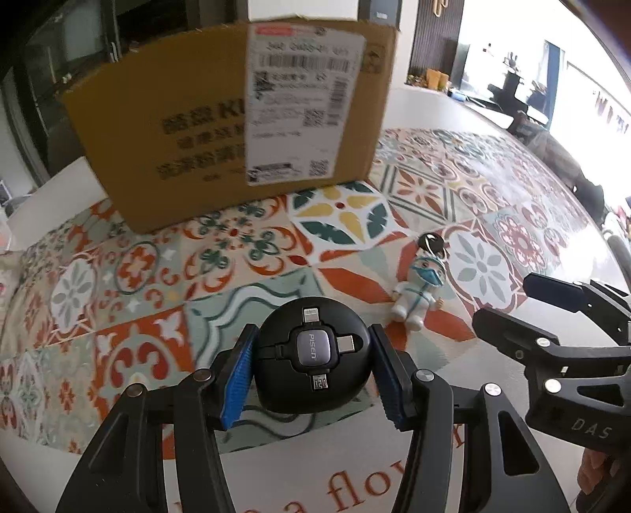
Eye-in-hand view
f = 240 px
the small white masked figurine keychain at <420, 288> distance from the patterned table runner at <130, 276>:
22 centimetres.
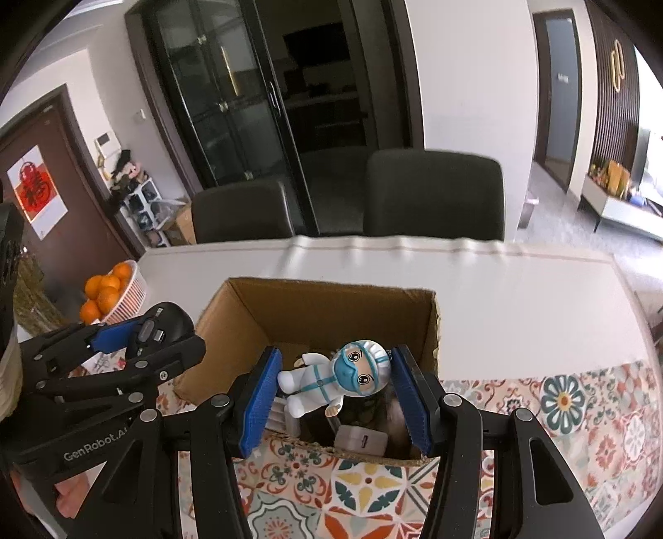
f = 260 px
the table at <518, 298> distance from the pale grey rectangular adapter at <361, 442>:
35 centimetres.
